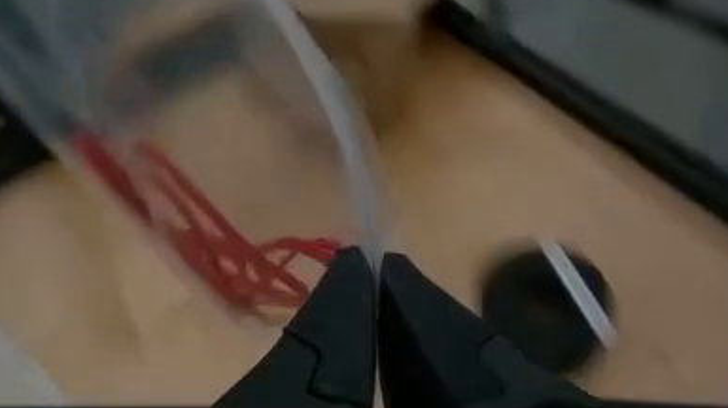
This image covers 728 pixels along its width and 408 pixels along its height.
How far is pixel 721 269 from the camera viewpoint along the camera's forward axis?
1.203 feet

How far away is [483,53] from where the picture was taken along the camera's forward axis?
1.701 feet

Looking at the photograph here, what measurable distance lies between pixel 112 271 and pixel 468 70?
326 mm

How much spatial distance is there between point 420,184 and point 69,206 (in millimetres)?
298

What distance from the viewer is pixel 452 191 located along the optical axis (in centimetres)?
43.9

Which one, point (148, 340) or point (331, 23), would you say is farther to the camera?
point (331, 23)

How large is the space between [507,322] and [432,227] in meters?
0.103

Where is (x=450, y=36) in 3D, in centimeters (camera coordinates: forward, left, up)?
(54.9, -7.6, 14.9)

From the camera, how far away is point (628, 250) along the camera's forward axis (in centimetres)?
38.5

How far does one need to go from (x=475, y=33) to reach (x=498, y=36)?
0.82 inches

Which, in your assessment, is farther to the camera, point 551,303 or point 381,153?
point 381,153

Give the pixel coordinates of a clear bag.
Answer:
[103,16]

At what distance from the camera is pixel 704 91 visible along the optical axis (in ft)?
4.643

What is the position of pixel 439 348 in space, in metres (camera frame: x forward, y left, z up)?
(0.071, -0.008, -0.016)

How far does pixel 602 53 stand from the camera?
1.560 meters

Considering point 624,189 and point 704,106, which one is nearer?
point 624,189

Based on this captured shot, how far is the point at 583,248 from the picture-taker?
392 mm

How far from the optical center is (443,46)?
0.542 meters
